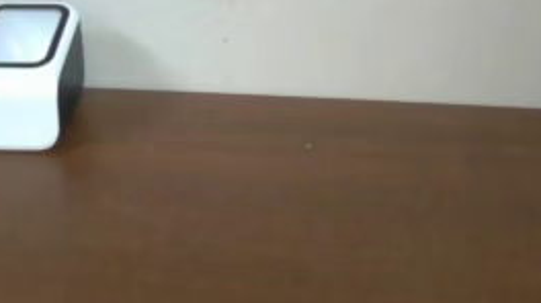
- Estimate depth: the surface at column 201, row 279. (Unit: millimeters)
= 393
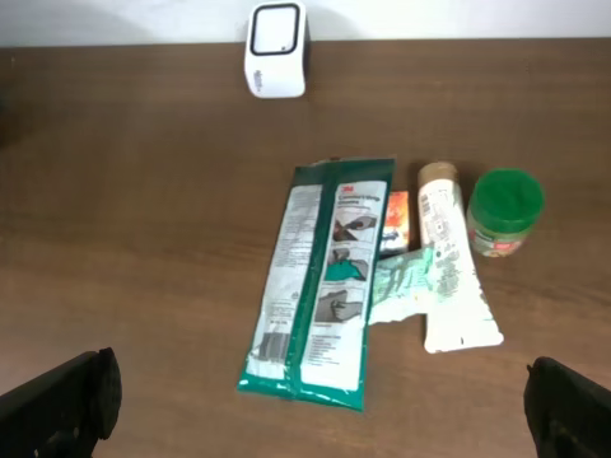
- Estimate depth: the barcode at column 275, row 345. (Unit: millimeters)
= 437
